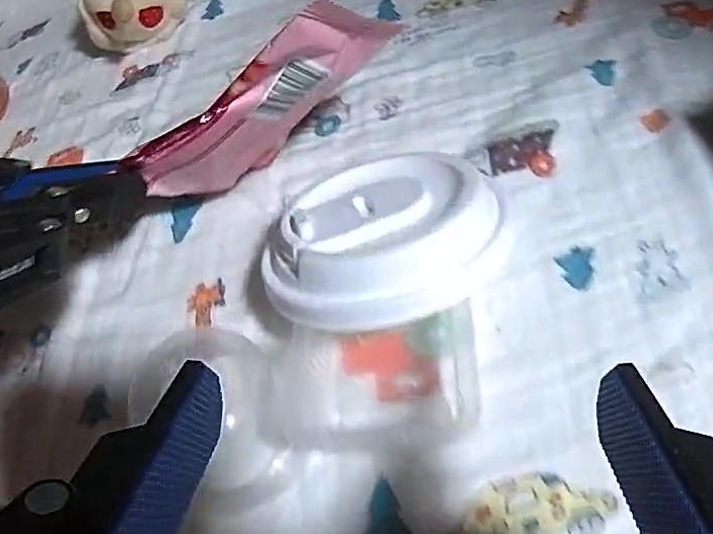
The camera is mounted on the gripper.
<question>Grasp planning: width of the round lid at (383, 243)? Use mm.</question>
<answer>roughly 84 mm</answer>
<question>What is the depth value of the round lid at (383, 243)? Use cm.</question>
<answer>That's 19.6 cm.</answer>
